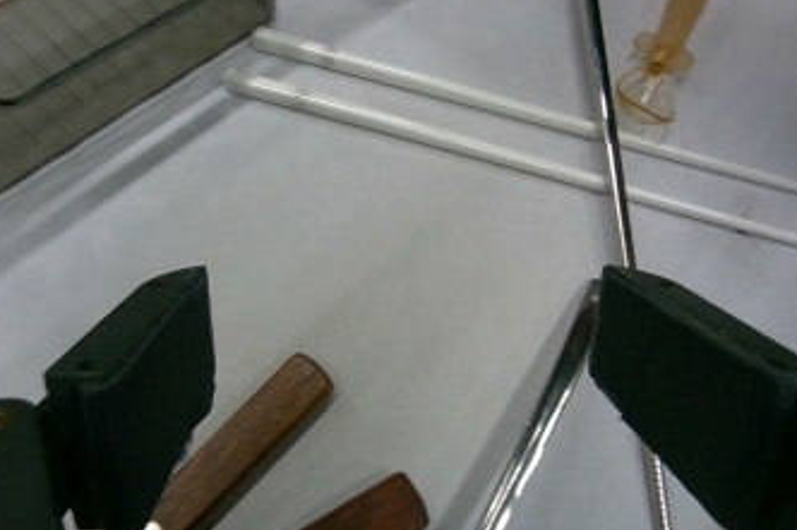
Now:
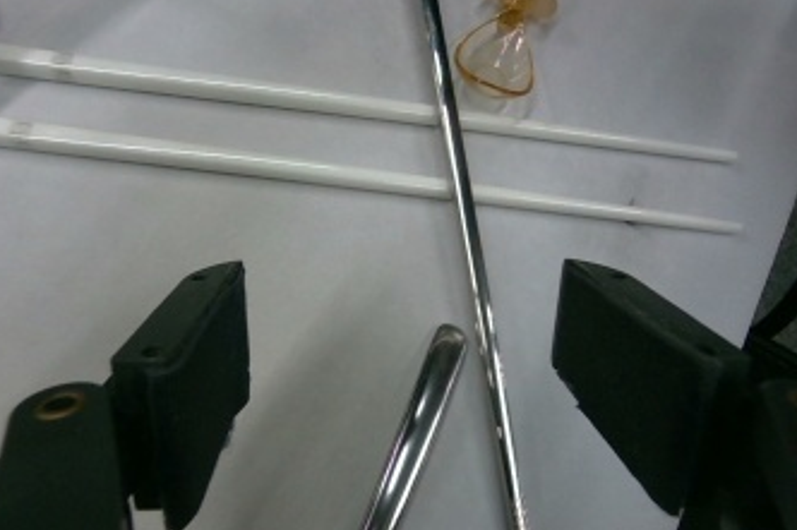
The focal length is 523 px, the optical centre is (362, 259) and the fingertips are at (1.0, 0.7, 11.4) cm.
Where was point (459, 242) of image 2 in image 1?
[612, 223]
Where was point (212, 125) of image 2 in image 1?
[429, 112]
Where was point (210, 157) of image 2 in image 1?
[429, 134]
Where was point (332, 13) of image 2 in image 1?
[517, 46]
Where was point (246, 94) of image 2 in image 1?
[455, 94]
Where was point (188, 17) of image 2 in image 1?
[412, 35]
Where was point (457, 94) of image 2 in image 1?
[616, 116]
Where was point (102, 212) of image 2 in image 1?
[350, 160]
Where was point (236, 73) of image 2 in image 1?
[447, 78]
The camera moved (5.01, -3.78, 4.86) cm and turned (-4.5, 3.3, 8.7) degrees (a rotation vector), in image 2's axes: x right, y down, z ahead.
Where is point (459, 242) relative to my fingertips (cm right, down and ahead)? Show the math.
Same point in image 1: (612, 223)
Lens distortion: small
Without the rotation = (612, 223) rotated by (4.5, -3.3, -8.7) degrees = (567, 148)
Parallax in x = 567 − 459 = 108 px
Pixels from centre = 567 − 362 = 205 px
Depth = (focal length × move right − pixels from centre × move ahead) / parallax = (523 × 5.01 − 205 × 4.86) / 108 = (2620.23 − 996.3) / 108 = 1623.93 / 108 = 15.0 cm
Right of the camera = (x − centre x) × depth / focal length = (459 − 362) × 15.0 / 523 = 2.8 cm
Down from the camera = (y − centre y) × depth / focal length = (242 − 259) × 15.0 / 523 = -0.5 cm
Offset = (right, down, depth) − fingertips = (2.8, -0.5, 15.0) − (1.0, 0.7, 11.4) = (1.8, -1.2, 3.6) cm
Is that point where the fingertips would close? no
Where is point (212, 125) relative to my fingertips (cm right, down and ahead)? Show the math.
Same point in image 1: (429, 112)
Lens distortion: small
Without the rotation = (429, 112) rotated by (4.5, -3.3, -8.7) degrees = (373, 61)
Parallax in x = 373 − 212 = 161 px
Pixels from centre = 373 − 362 = 11 px
Depth = (focal length × move right − pixels from centre × move ahead) / parallax = (523 × 5.01 − 11 × 4.86) / 161 = (2620.23 − 53.46) / 161 = 2566.77 / 161 = 15.9 cm
Right of the camera = (x − centre x) × depth / focal length = (212 − 362) × 15.9 / 523 = -4.6 cm
Down from the camera = (y − centre y) × depth / focal length = (125 − 259) × 15.9 / 523 = -4.1 cm
Offset = (right, down, depth) − fingertips = (-4.6, -4.1, 15.9) − (1.0, 0.7, 11.4) = (-5.6, -4.8, 4.5) cm
Is that point where the fingertips would close? no
